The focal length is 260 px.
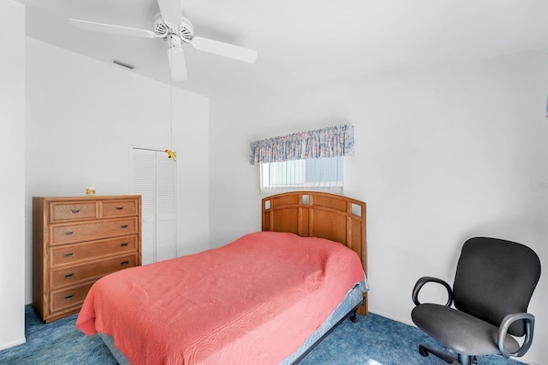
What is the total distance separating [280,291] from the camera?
6.30ft

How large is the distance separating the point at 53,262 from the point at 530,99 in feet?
15.1

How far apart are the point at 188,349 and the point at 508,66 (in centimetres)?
326

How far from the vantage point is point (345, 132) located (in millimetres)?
3043

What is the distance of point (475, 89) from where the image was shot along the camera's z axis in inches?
95.6

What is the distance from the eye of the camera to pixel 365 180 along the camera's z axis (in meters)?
3.01

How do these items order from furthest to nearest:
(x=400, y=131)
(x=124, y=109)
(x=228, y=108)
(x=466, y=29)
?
1. (x=228, y=108)
2. (x=124, y=109)
3. (x=400, y=131)
4. (x=466, y=29)

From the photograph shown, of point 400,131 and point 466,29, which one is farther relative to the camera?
point 400,131

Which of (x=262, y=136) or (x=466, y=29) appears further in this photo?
(x=262, y=136)

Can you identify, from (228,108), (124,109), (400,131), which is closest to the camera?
(400,131)

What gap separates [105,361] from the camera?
6.78ft

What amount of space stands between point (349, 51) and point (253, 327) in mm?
2542

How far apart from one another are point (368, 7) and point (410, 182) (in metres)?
1.68

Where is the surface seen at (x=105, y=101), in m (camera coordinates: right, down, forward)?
(-2.15, -1.03, 3.39)

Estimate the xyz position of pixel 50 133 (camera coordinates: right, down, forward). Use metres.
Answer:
(-2.50, -0.54, 2.97)

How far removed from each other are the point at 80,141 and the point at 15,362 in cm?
224

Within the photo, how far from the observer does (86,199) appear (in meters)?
2.80

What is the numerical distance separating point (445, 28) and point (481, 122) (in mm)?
910

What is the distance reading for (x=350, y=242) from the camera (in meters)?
2.92

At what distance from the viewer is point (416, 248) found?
8.79 ft

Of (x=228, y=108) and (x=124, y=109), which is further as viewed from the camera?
(x=228, y=108)

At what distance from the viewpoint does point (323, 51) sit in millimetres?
2616

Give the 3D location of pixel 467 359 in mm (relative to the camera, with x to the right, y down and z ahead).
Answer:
(1388, 1273, 1835)
